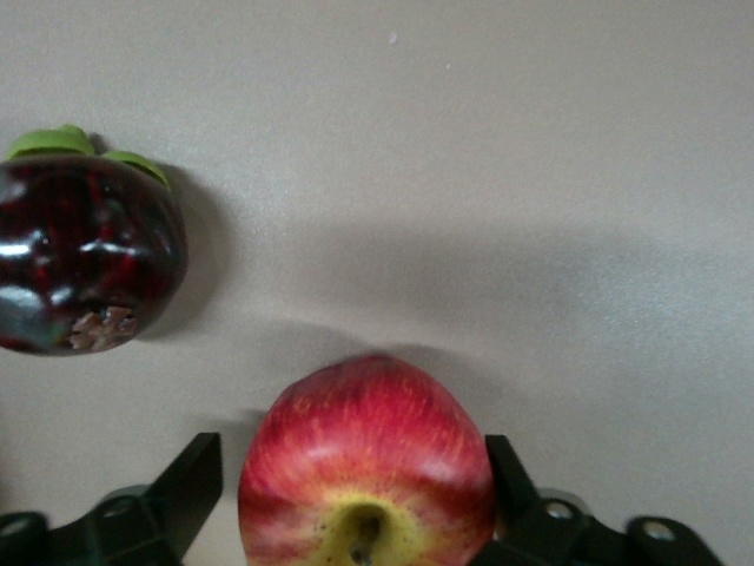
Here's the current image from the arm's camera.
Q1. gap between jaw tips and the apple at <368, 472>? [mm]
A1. Roughly 58 mm.

